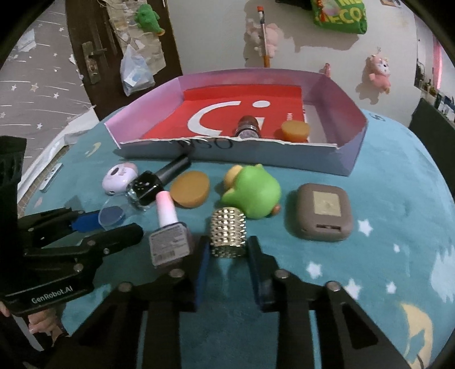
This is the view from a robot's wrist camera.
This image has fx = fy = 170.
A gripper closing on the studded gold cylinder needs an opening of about 2.6 centimeters.
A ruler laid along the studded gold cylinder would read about 3.7 centimeters.
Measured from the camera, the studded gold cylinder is 11.4 centimeters away.
